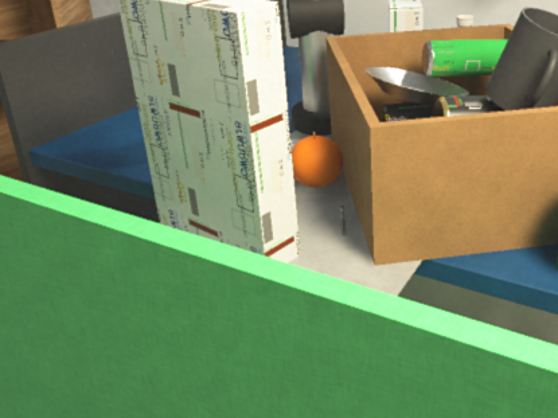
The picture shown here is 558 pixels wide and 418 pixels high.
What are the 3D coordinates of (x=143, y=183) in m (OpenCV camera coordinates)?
(-0.200, -0.039, 1.038)

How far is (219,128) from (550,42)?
0.39 m

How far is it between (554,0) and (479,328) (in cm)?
108.7

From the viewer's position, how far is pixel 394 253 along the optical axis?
2.509 ft

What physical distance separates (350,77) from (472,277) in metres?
0.30

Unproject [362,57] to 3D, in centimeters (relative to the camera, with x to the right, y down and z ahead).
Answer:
(13.1, -24.0, 105.0)

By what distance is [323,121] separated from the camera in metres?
1.12

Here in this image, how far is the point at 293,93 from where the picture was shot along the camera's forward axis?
4.429 feet

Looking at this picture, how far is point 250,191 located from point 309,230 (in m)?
0.15

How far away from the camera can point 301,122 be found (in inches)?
44.77

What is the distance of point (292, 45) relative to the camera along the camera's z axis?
1.68 metres

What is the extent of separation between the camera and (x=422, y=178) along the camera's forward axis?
72.2cm

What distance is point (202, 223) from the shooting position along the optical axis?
2.720 feet

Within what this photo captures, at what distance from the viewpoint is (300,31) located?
1070 mm
